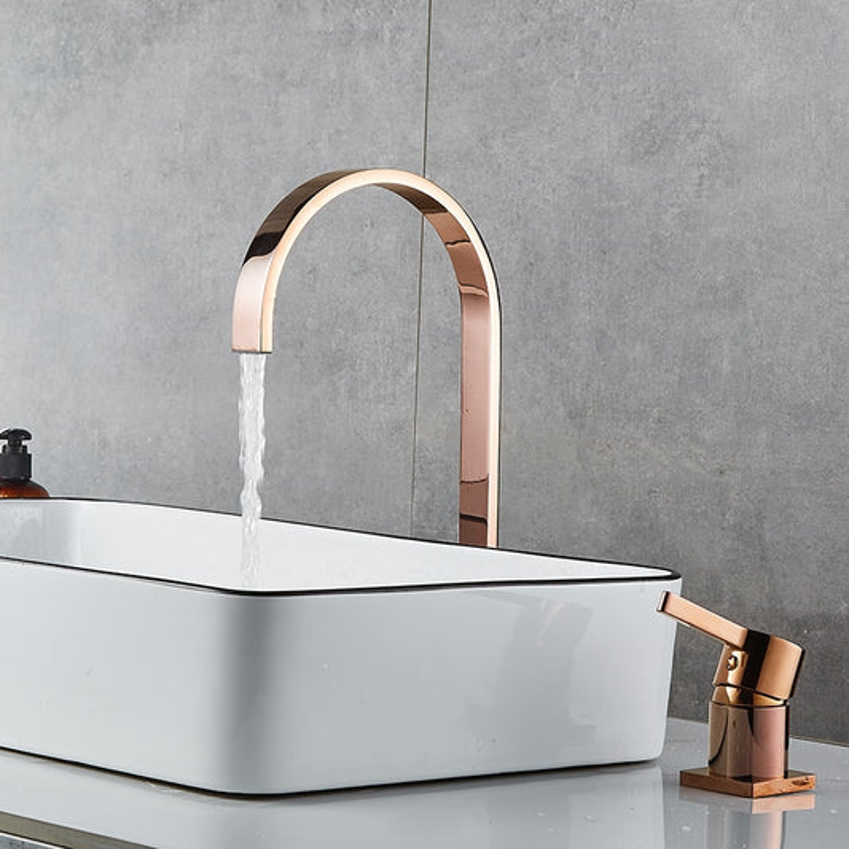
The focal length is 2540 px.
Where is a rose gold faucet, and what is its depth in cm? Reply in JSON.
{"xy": [472, 319], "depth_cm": 141.3}
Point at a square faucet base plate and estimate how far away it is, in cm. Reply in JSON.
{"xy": [749, 786], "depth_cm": 121.4}
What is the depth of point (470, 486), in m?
1.412
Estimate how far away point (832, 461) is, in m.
1.475
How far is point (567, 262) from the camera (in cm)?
161.4
